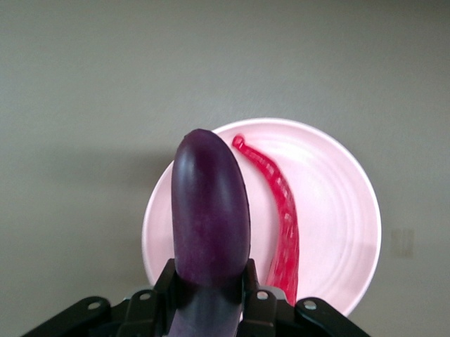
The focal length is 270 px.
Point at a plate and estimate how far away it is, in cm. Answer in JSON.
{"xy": [339, 222], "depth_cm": 24.2}
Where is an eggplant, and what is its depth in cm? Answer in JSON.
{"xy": [209, 201], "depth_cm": 12.2}
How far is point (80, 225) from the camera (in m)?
0.241
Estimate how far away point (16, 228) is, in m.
0.239
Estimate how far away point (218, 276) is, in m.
0.129
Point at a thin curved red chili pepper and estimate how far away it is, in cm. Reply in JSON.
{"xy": [283, 272], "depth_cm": 24.3}
